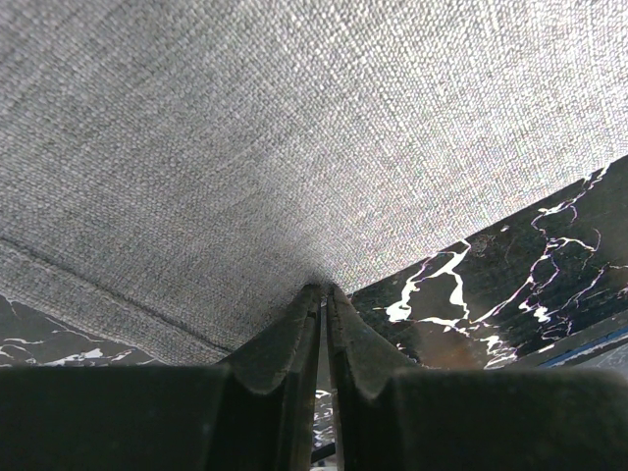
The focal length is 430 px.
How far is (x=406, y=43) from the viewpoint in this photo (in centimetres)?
8.3

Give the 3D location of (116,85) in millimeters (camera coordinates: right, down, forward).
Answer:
(-35, -27, 76)

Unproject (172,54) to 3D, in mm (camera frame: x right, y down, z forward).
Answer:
(-24, -31, 74)

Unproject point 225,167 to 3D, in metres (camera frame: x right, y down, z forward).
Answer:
(-0.020, -0.015, 0.095)

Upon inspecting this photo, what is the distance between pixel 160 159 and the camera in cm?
9.0

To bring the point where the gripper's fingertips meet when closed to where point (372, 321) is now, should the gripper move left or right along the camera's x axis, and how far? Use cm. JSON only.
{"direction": "right", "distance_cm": 2.3}

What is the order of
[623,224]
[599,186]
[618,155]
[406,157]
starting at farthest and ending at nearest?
[623,224]
[599,186]
[618,155]
[406,157]

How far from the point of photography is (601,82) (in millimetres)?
103

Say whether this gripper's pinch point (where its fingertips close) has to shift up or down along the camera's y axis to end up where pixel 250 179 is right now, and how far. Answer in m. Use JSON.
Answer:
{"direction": "up", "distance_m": 0.032}

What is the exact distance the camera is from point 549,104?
0.341 feet

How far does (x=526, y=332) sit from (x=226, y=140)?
248mm

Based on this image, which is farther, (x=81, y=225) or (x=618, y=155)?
(x=618, y=155)

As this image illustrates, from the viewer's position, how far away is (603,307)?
27.3cm

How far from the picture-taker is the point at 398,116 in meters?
0.096

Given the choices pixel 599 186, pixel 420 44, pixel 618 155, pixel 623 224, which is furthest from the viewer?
pixel 623 224

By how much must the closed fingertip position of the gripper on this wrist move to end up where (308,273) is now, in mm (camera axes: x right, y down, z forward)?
(-4, -7, -16)

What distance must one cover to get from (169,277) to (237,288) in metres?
0.021

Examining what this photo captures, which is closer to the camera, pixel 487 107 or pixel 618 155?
pixel 487 107

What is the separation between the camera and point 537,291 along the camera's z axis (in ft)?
0.706

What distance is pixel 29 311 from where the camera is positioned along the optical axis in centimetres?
11.6

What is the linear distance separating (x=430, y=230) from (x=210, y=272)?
6.8 cm

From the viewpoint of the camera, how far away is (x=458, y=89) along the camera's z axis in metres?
0.094

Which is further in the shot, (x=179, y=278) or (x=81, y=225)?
(x=179, y=278)

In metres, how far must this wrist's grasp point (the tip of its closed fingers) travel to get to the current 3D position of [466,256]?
0.059

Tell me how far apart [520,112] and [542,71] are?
0.011m

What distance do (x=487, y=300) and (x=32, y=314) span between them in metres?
0.183

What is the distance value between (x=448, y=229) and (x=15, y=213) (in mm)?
115
